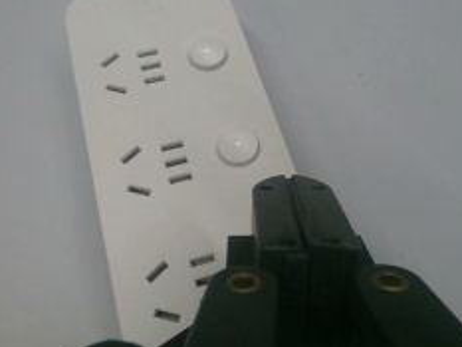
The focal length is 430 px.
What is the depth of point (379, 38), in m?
0.21
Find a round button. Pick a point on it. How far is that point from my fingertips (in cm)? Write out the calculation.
Where the fingertips would meet: pixel (275, 209), depth: about 11.2 cm
Round button: pixel (209, 50), depth: about 16.4 cm
Ahead = object depth - fingertip depth = 16.4 - 11.2 = 5.2 cm
Right of the fingertips: about -2.1 cm
Down from the fingertips: about -5.7 cm
Total distance = sqrt(ahead^2 + right^2 + down^2) = sqrt(5.2^2 + (-2.1)^2 + (-5.7)^2) = 8.0 cm
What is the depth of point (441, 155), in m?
0.19
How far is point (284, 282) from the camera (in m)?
0.08
